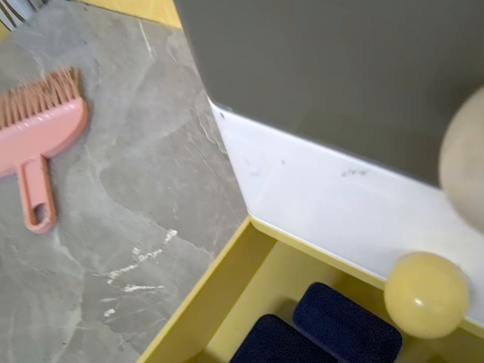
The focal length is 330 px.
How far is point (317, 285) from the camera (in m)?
0.183
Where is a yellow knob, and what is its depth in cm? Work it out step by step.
Pixel: (427, 284)
Endpoints: (384, 295), (468, 295)
Apparent size = 468 - 384 = 84 px
Actual size ≈ 2.9 cm
Depth = focal length · actual size / apparent size = 330 · 2.9 / 84 = 11.4 cm
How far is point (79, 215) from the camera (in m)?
0.288
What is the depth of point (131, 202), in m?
0.291
